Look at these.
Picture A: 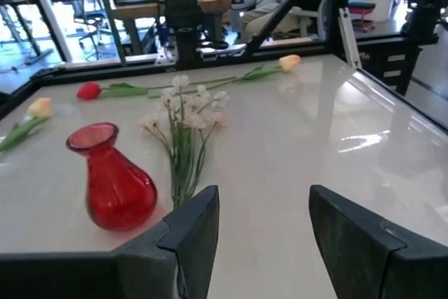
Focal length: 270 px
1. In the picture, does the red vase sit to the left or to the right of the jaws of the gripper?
Left
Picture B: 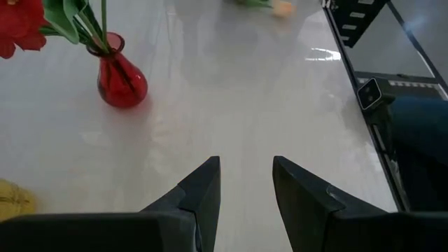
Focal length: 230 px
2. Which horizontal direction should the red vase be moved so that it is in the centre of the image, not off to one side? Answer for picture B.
Right
